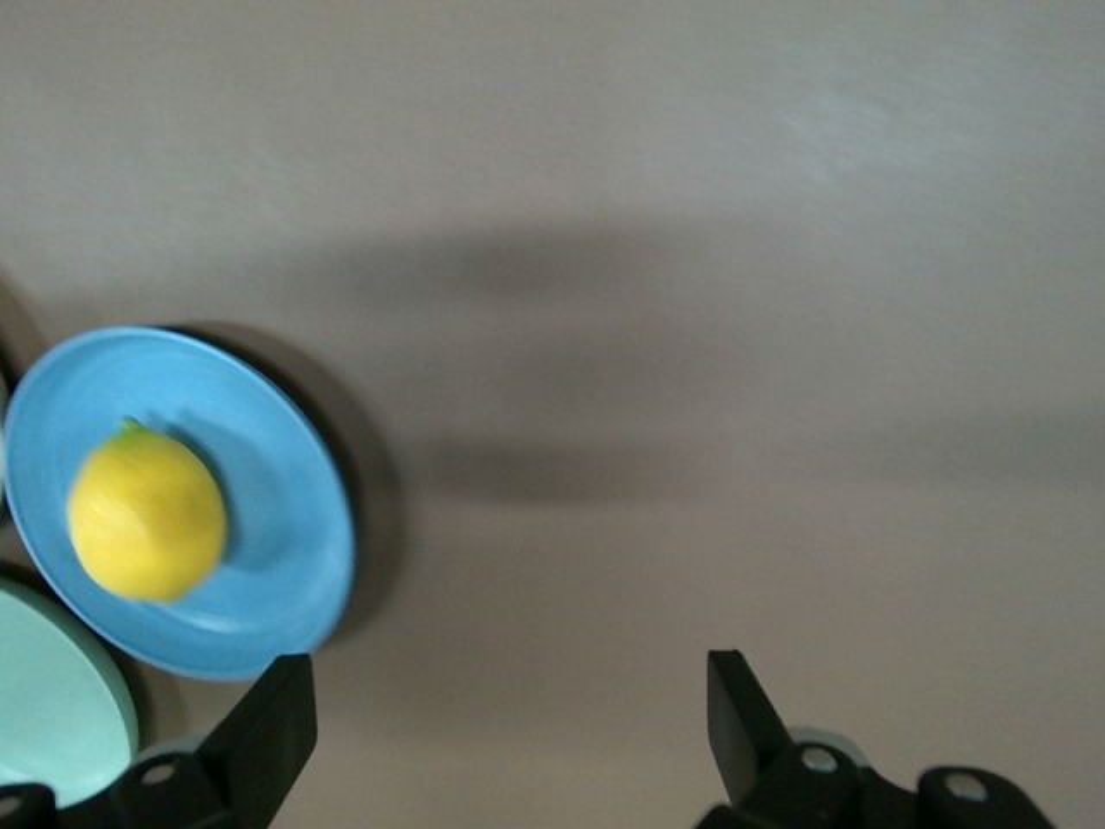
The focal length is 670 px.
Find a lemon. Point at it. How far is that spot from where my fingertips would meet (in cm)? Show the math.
Where the fingertips would meet: pixel (512, 660), depth ≈ 16.4 cm
Lemon: pixel (147, 513), depth ≈ 31.0 cm
Ahead = object depth - fingertip depth = 31.0 - 16.4 = 14.6 cm
Right of the fingertips ≈ -18.1 cm
Down from the fingertips ≈ -1.5 cm
Distance = √(ahead² + right² + down²) = √(14.6² + (-18.1)² + (-1.5)²) = 23.3 cm
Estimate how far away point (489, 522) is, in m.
0.34
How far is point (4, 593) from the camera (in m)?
0.39
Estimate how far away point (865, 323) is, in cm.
28.0
